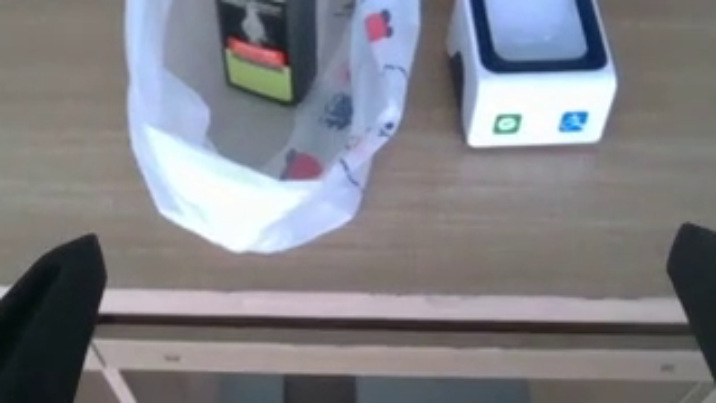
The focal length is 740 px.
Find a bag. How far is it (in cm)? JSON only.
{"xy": [249, 184], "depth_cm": 37.6}
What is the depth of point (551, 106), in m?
0.473
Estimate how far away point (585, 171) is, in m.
0.493
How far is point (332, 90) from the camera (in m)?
0.523
